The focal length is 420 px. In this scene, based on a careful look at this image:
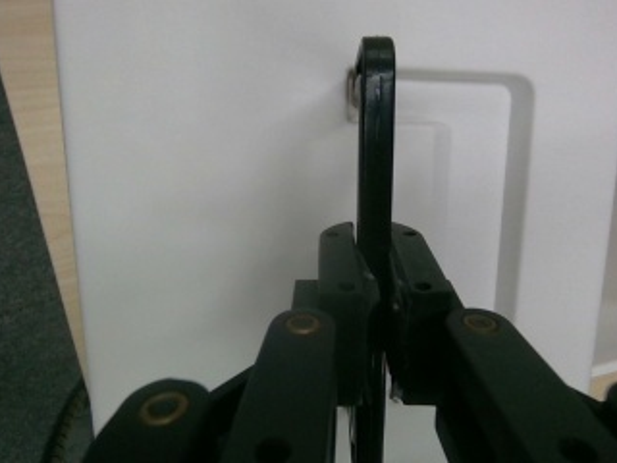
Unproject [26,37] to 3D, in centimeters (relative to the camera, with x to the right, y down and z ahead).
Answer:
(-19.1, -13.1, 29.1)

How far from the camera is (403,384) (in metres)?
0.081

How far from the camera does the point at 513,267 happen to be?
185 mm

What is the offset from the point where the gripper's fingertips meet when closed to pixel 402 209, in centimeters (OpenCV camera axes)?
(2.5, -1.7, 6.3)

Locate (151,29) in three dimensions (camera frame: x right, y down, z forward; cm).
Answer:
(-5.3, -6.8, 14.2)

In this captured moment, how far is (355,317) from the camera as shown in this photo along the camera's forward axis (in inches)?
3.12

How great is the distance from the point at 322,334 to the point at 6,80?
32.6 cm

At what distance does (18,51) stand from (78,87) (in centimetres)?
20.4

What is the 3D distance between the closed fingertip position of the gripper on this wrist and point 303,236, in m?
0.063

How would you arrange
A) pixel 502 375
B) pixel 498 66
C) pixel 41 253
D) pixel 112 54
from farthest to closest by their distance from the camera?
pixel 41 253 > pixel 498 66 > pixel 112 54 > pixel 502 375

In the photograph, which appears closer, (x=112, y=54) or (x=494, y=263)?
(x=112, y=54)

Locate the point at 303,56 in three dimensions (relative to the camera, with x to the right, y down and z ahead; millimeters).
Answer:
(-2, -66, 158)

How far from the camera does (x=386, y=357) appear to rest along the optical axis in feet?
0.294

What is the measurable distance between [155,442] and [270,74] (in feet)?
0.443

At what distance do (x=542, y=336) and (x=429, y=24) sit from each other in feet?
0.489

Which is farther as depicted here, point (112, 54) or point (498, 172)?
point (498, 172)

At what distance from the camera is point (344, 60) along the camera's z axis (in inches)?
6.32

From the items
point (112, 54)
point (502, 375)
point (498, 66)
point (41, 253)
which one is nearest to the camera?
point (502, 375)

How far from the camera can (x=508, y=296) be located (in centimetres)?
18.8

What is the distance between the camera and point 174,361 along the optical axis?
0.179 meters

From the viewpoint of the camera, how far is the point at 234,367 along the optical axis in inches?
7.21

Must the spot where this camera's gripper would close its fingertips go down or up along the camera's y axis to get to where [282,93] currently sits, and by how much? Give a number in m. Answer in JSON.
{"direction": "up", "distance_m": 0.060}

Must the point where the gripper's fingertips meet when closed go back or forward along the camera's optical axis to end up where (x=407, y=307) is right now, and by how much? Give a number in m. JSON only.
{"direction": "back", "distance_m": 0.034}

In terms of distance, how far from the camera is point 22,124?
29.6 centimetres

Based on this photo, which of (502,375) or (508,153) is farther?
(508,153)

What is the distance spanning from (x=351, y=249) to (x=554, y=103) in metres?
0.135
